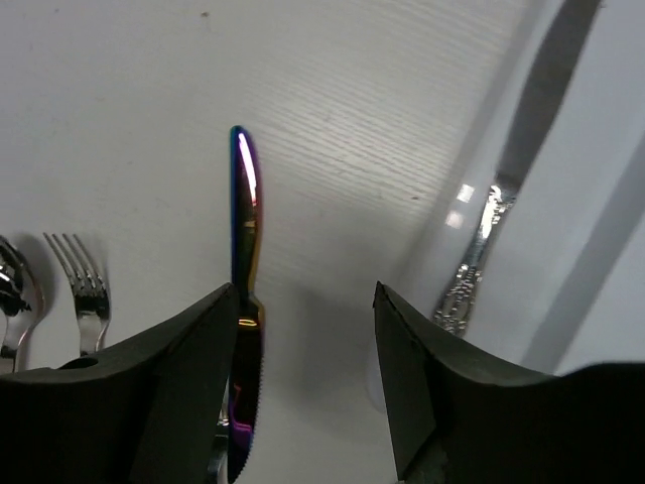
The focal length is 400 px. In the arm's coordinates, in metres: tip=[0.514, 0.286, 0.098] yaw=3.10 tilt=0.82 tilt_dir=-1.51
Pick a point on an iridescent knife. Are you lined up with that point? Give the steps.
Iridescent knife: pixel (242, 231)
Going straight down, the gripper lands at: (326, 267)
Error right in the picture ≈ -0.049 m
Error up in the picture ≈ 0.020 m
Picture right, in the arm's axes = (cos(yaw), sin(yaw)) = (cos(3.10), sin(3.10)) = (-0.999, 0.042)
Picture up, in the arm's axes = (-sin(yaw), cos(yaw)) = (-0.042, -0.999)
Move = error right × picture right + error up × picture up = -0.049 × (-0.999, 0.042) + 0.020 × (-0.042, -0.999) = (0.048, -0.022) m
New position = tip + move = (0.514, 0.286) + (0.048, -0.022) = (0.562, 0.264) m
Length of the move = √(0.048² + (-0.022)²) = 0.053 m
Lined up (within 0.02 m)? 0.053 ≥ 0.02, so no
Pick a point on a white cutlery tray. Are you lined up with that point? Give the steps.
White cutlery tray: pixel (605, 151)
Going straight down, the gripper lands at: (326, 267)
Error right in the picture ≈ 0.143 m
Error up in the picture ≈ 0.063 m
Picture right, in the arm's axes = (cos(yaw), sin(yaw)) = (cos(3.10), sin(3.10)) = (-0.999, 0.042)
Picture up, in the arm's axes = (-sin(yaw), cos(yaw)) = (-0.042, -0.999)
Move = error right × picture right + error up × picture up = 0.143 × (-0.999, 0.042) + 0.063 × (-0.042, -0.999) = (-0.146, -0.057) m
New position = tip + move = (0.514, 0.286) + (-0.146, -0.057) = (0.368, 0.229) m
Length of the move = √((-0.146)² + (-0.057)²) = 0.157 m
Lined up (within 0.02 m)? 0.157 ≥ 0.02, so no
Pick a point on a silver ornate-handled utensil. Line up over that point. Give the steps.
Silver ornate-handled utensil: pixel (475, 257)
Going straight down, the gripper lands at: (326, 267)
Error right in the picture ≈ 0.080 m
Error up in the picture ≈ 0.007 m
Picture right, in the arm's axes = (cos(yaw), sin(yaw)) = (cos(3.10), sin(3.10)) = (-0.999, 0.042)
Picture up, in the arm's axes = (-sin(yaw), cos(yaw)) = (-0.042, -0.999)
Move = error right × picture right + error up × picture up = 0.080 × (-0.999, 0.042) + 0.007 × (-0.042, -0.999) = (-0.080, -0.004) m
New position = tip + move = (0.514, 0.286) + (-0.080, -0.004) = (0.434, 0.282) m
Length of the move = √((-0.080)² + (-0.004)²) = 0.080 m
Lined up already (within 0.02 m)? 0.080 ≥ 0.02, so no
